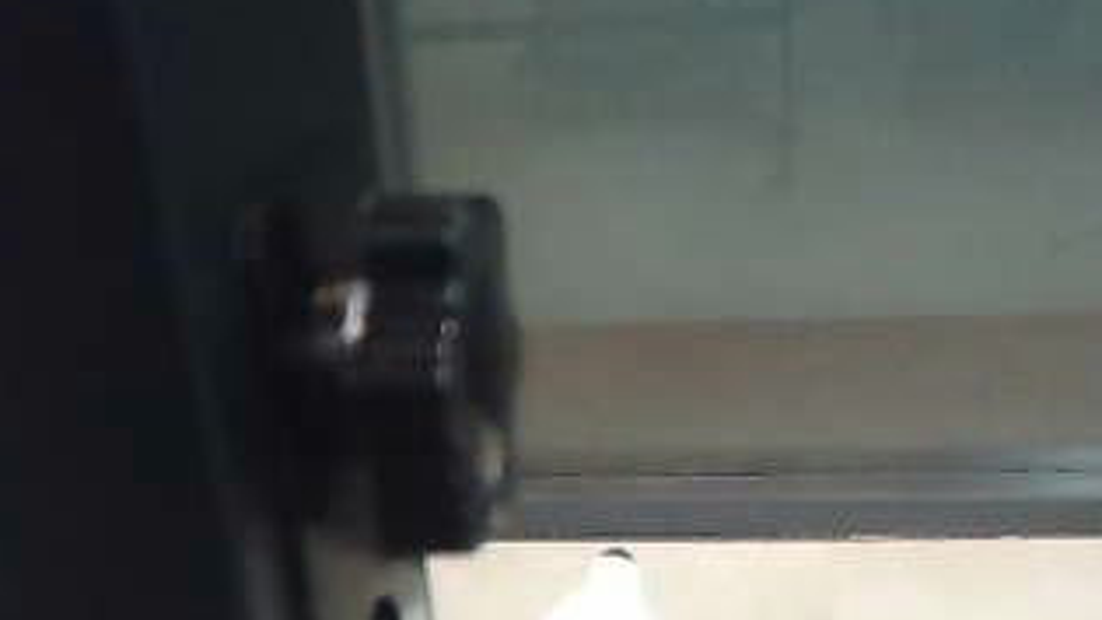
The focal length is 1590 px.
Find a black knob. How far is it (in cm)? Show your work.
Position in the image: (414, 341)
Opposite edges: (414, 197), (414, 551)
Size in the image = 551 - 197 = 354 px
True size ≈ 2.2 cm
Distance = focal length × true size / size in the image = 1590 × 2.2 / 354 = 9.9 cm
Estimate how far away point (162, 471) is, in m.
0.09
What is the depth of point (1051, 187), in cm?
168.5
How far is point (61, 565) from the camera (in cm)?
9.0
